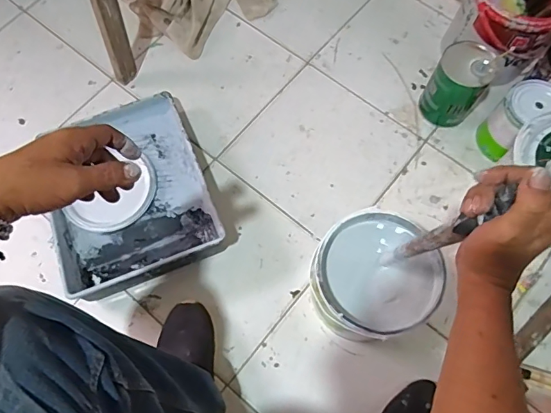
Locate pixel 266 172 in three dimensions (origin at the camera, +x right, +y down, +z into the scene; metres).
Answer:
(-0.019, -0.068, 0.911)

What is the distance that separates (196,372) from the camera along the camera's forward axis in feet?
2.147

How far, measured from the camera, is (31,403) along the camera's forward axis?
34.2 centimetres

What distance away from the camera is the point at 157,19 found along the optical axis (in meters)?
1.035

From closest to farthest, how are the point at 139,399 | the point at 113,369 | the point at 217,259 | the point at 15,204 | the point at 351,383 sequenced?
the point at 15,204, the point at 113,369, the point at 139,399, the point at 351,383, the point at 217,259

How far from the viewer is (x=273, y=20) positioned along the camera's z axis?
106.1 cm

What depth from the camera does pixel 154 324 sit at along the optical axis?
80.4 cm

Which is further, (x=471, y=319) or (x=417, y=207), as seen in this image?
(x=417, y=207)

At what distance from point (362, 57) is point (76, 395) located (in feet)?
2.917

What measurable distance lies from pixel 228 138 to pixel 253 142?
55mm

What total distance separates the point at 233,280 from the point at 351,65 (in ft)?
1.786

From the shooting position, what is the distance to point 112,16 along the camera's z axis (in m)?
0.876

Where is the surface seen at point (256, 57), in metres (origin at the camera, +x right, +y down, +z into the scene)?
(-0.044, -0.339, 1.019)

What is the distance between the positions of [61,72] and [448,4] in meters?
0.913

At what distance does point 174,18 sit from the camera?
1040 millimetres

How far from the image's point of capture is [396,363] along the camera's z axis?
75.9cm

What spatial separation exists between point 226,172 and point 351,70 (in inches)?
14.45

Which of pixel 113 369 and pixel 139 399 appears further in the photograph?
pixel 139 399

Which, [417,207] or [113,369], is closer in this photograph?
[113,369]

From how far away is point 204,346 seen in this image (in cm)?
73.6

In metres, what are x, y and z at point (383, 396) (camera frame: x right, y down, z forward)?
(0.177, 0.312, 0.745)

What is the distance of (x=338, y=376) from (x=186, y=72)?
713 mm

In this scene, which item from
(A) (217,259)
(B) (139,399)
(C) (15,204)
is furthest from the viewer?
(A) (217,259)
